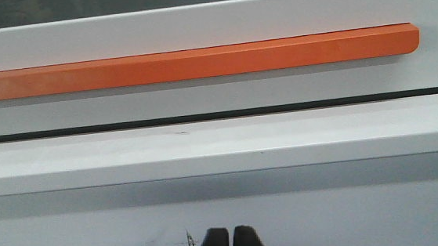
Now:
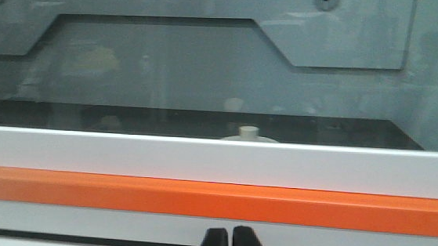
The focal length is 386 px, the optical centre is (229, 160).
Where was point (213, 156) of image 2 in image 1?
[126, 29]
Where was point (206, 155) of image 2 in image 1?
[119, 29]
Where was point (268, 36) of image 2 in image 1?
out of view
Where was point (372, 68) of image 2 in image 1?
out of view
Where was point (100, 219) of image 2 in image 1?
[35, 113]
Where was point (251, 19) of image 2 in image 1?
out of view
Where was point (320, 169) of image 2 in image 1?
[227, 23]
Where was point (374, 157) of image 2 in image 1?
[272, 1]
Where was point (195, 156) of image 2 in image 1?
[109, 32]
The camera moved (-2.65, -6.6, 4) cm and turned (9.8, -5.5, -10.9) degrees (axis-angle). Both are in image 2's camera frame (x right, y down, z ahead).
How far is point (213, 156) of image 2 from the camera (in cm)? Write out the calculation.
In image 1: (126, 29)
Lens distortion: small
Corrected for the turn = (126, 29) rotated by (-9.8, 5.5, 10.9) degrees = (187, 88)
Shift in y = 88 − 156 = -68 px
Pixels from centre = 88 − 160 = -72 px
Depth = (focal length × move down − pixels from centre × move ahead) / shift = (386 × (-6.6) − (-72) × 4) / (-68) = (-2547.6 − (-288)) / (-68) = -2259.6 / (-68) = 33.2 cm
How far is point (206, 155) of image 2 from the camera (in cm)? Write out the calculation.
In image 1: (119, 29)
Lens distortion: small
Corrected for the turn = (119, 29) rotated by (-9.8, 5.5, 10.9) degrees = (181, 87)
Shift in y = 87 − 155 = -68 px
Pixels from centre = 87 − 160 = -73 px
Depth = (focal length × move down − pixels from centre × move ahead) / shift = (386 × (-6.6) − (-73) × 4) / (-68) = (-2547.6 − (-292)) / (-68) = -2255.6 / (-68) = 33.2 cm
